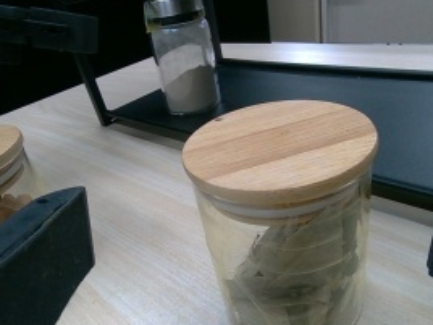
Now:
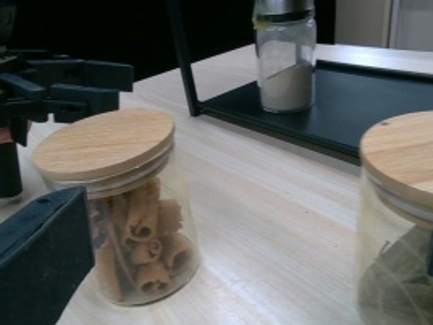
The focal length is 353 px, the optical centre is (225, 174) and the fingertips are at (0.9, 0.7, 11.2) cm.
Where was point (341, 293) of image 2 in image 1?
[214, 291]
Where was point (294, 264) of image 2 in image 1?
[174, 267]
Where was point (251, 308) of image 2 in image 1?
[123, 319]
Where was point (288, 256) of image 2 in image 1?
[173, 259]
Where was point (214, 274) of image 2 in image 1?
[92, 287]
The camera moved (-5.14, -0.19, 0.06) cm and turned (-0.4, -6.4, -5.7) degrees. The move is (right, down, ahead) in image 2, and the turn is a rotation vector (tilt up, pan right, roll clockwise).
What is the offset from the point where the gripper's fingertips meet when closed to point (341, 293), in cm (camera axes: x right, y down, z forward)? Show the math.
Same point in image 1: (214, 291)
Lens distortion: small
Without the rotation = (214, 291) rotated by (0.4, 6.4, 5.7) degrees = (242, 289)
Disparity in x = 242 - 341 = -99 px
Pixels from centre = 242 - 225 = 17 px
Depth = (focal length * move right - pixels from centre * move ahead) / disparity = (353 * (-5.14) - 17 * 0.06) / (-99) = (-1814.42 - 1.02) / (-99) = -1815.44 / (-99) = 18.3 cm
Right of the camera = (x - centre x) * depth / focal length = (341 - 225) * 18.3 / 353 = 6.0 cm
Down from the camera = (y - centre y) * depth / focal length = (293 - 174) * 18.3 / 353 = 6.2 cm
Offset = (right, down, depth) - fingertips = (6.0, 6.2, 18.3) - (0.9, 0.7, 11.2) = (5.1, 5.5, 7.1) cm
Between the fingers? no
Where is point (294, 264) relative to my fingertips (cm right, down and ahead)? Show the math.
Same point in image 1: (174, 267)
Lens distortion: small
Without the rotation = (174, 267) rotated by (0.4, 6.4, 5.7) degrees = (205, 260)
Disparity in x = 205 - 294 = -89 px
Pixels from centre = 205 - 225 = -20 px
Depth = (focal length * move right - pixels from centre * move ahead) / disparity = (353 * (-5.14) - (-20) * 0.06) / (-89) = (-1814.42 - (-1.2)) / (-89) = -1813.22 / (-89) = 20.4 cm
Right of the camera = (x - centre x) * depth / focal length = (294 - 225) * 20.4 / 353 = 4.0 cm
Down from the camera = (y - centre y) * depth / focal length = (264 - 174) * 20.4 / 353 = 5.2 cm
Offset = (right, down, depth) - fingertips = (4.0, 5.2, 20.4) - (0.9, 0.7, 11.2) = (3.1, 4.5, 9.2) cm
Between the fingers? no
